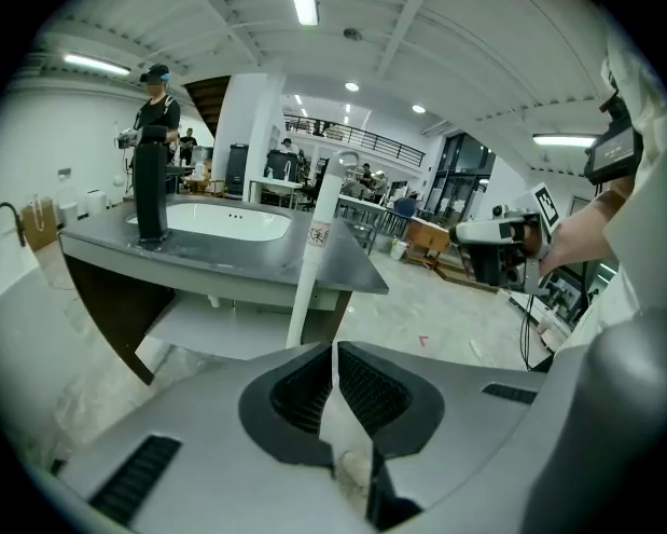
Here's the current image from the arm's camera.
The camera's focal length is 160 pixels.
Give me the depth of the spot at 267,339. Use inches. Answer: Its depth is about 26.6 inches.
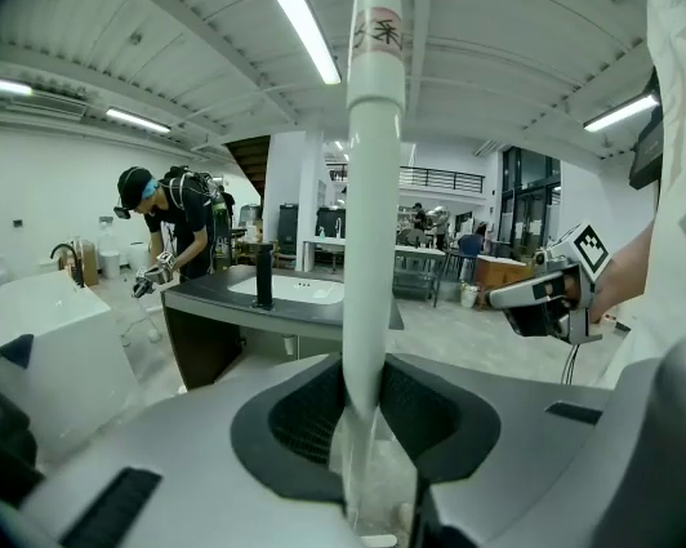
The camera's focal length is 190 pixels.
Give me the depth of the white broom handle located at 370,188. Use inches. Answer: Its depth is about 2.7 inches.
